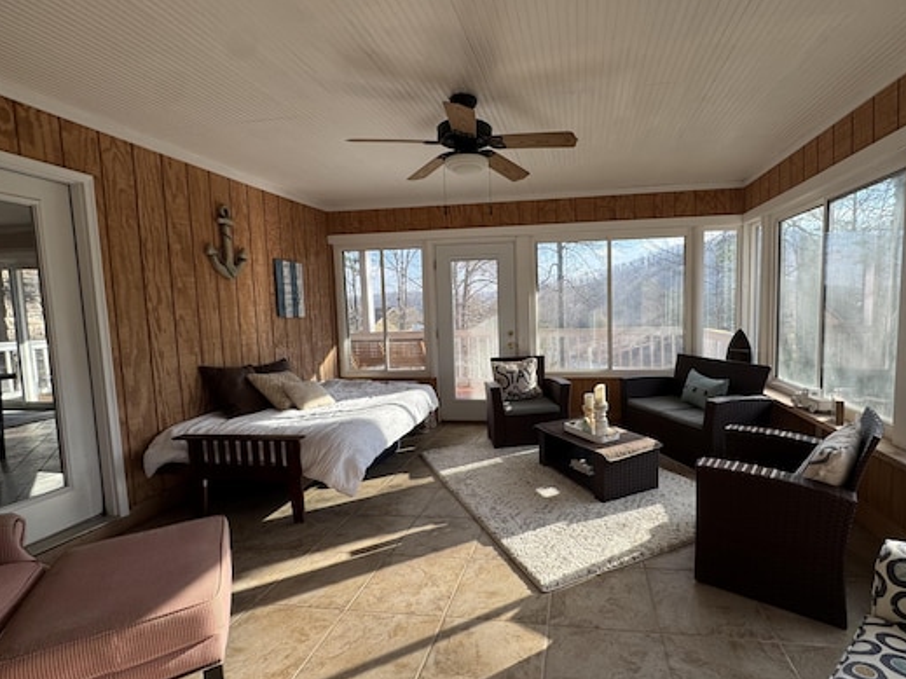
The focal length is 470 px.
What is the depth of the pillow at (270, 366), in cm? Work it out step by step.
Edges: (253, 369), (289, 363)
Real span ≈ 33.2 cm
Span in pixels = √((289 - 253)² + (369 - 363)²) = 36 px
Distance from the camera = focal length × real span / span in pixels = 470 × 33.2 / 36 = 433.4 cm
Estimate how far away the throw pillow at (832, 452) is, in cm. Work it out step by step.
Edges: (849, 424), (822, 484)
Real span ≈ 27.6 cm
Span in pixels = √((849 - 822)² + (484 - 424)²) = 66 px
Distance from the camera = focal length × real span / span in pixels = 470 × 27.6 / 66 = 196.5 cm
